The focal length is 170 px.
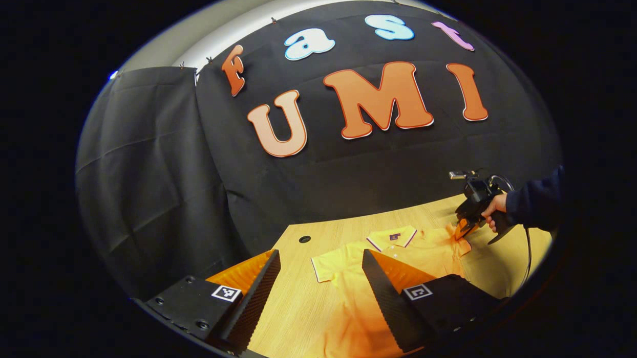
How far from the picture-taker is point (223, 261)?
684mm

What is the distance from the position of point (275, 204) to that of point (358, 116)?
64.9 centimetres

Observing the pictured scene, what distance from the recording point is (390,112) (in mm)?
561

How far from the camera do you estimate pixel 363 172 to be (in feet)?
2.289

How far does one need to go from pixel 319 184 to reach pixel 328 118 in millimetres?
348

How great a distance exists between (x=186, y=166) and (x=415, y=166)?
3.704 ft

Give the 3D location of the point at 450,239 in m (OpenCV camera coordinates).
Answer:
(0.422, 0.216, 0.362)

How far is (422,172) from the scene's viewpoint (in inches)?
24.52

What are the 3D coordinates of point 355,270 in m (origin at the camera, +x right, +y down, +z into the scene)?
(0.108, 0.304, 0.399)

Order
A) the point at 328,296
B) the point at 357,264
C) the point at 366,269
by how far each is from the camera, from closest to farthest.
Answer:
the point at 366,269 < the point at 328,296 < the point at 357,264

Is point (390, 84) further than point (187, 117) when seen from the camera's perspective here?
No

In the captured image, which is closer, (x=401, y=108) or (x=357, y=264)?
(x=357, y=264)

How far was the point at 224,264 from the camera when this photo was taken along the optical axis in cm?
68.0

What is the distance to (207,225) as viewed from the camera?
69.1 centimetres

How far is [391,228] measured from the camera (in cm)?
57.8

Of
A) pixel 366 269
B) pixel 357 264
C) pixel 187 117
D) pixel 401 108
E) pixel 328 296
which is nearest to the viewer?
pixel 366 269

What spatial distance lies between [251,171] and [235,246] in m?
0.511

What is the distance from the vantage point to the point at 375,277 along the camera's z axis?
0.346 ft

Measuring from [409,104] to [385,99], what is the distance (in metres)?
0.103

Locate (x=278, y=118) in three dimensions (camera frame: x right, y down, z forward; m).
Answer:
(-0.189, -0.328, 0.715)

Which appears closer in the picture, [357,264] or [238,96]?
[357,264]

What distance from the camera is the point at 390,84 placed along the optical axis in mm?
513

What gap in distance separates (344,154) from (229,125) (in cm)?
66.2
